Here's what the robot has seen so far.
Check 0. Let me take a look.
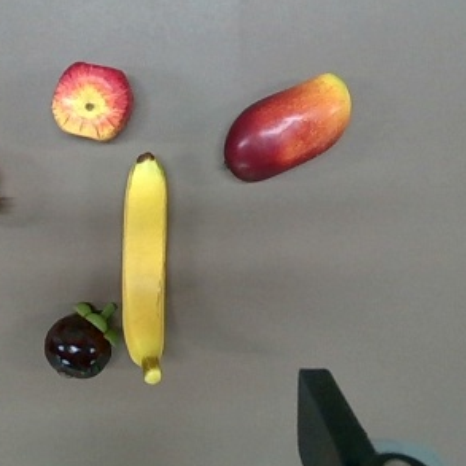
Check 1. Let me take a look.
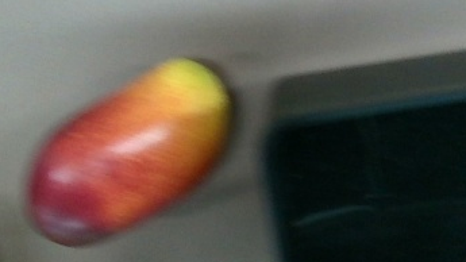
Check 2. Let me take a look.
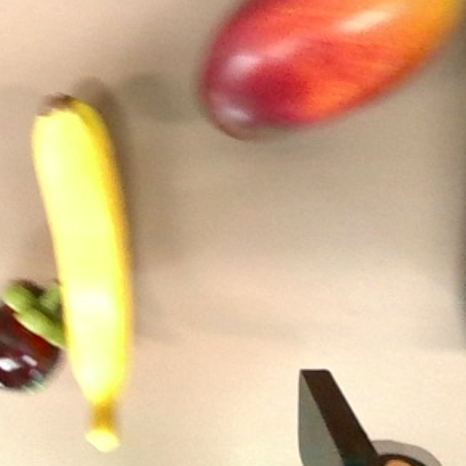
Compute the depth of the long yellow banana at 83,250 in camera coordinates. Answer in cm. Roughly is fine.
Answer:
From the viewpoint of this photo, the long yellow banana at 83,250 is 34 centimeters away.
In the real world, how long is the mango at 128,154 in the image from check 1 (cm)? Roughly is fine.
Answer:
Tip to tip, the mango at 128,154 in the image from check 1 measures about 12 centimeters.
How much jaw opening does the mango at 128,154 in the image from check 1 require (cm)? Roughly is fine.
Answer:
The mango at 128,154 in the image from check 1 is approximately 6 centimeters in width.
